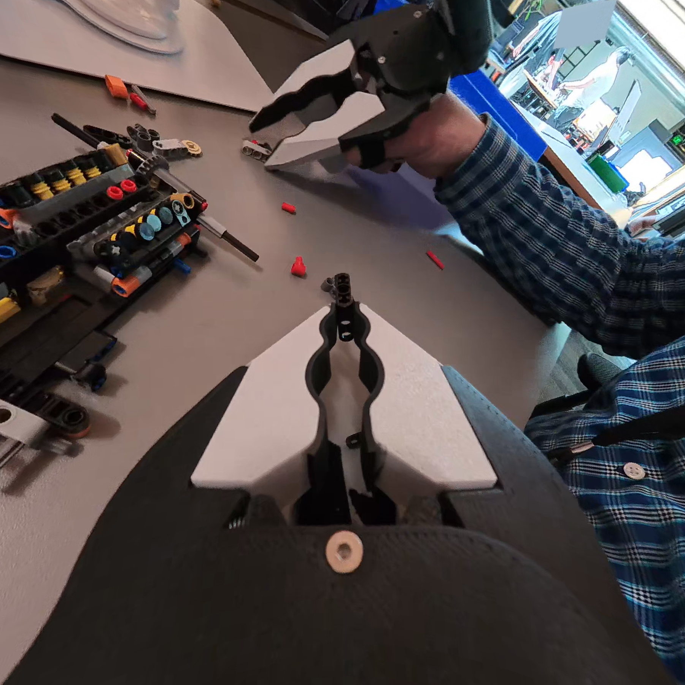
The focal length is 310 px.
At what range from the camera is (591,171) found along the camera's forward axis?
6.387ft

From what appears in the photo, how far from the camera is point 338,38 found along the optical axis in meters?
0.237

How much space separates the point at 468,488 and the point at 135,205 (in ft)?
0.611

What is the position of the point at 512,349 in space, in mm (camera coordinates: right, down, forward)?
(184, 7, 329)

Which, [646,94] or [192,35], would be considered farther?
[646,94]

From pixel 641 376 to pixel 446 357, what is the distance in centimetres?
16.0

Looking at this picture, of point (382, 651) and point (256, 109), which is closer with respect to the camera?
point (382, 651)

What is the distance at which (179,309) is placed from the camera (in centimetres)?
16.2

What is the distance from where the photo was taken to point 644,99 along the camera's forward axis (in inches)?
165.54

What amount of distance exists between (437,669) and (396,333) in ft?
0.278

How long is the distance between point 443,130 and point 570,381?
95.93 inches

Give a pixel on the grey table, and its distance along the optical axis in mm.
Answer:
[226,329], 170 mm

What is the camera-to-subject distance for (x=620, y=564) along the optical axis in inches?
6.67

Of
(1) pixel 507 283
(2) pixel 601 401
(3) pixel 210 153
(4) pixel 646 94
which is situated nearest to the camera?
(3) pixel 210 153

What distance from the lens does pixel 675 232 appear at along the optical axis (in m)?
1.947

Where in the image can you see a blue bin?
(495, 108)

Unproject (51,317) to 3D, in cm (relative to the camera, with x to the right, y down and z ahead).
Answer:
(-11.7, -1.0, 12.5)

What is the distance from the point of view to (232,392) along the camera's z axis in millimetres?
86

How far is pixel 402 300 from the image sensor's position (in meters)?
0.267
